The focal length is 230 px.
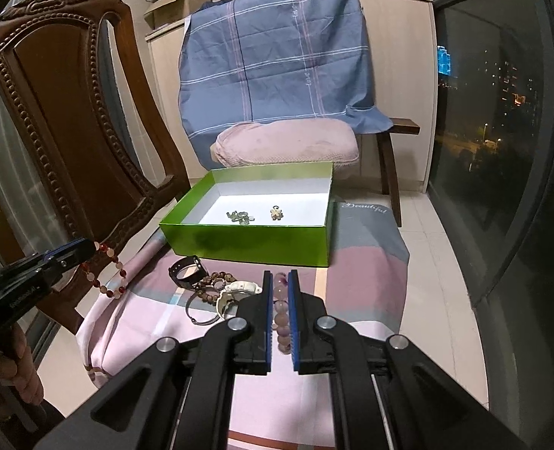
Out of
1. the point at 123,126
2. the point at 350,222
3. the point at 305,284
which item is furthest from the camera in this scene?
the point at 123,126

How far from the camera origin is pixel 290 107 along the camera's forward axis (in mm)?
985

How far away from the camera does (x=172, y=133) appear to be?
129.0 centimetres

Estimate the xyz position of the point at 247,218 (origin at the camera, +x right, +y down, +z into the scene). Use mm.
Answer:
(-56, -12, 442)

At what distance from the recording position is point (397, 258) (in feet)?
1.080

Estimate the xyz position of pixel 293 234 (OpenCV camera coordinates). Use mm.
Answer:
(21, 12, 296)

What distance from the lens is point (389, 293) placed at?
0.272m

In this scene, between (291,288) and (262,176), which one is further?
(262,176)

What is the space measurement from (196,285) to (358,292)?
0.737 feet

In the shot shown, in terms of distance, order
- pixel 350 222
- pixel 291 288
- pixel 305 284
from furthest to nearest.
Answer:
pixel 350 222, pixel 305 284, pixel 291 288

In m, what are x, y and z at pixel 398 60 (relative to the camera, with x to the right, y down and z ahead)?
(0.560, -0.755, 0.768)

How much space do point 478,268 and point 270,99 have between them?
1143 mm

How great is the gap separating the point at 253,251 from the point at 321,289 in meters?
0.111

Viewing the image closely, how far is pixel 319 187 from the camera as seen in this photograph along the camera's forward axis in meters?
0.464

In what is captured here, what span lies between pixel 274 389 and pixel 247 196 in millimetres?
401

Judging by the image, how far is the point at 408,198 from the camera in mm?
1157

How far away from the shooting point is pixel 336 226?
380 mm

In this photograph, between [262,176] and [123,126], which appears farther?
[123,126]

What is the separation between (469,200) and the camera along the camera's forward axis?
0.720 metres

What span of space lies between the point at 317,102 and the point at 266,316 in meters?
1.075

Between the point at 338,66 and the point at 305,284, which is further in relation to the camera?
the point at 338,66

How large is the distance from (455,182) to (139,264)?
3.925 ft

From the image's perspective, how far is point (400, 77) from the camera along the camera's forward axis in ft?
2.685
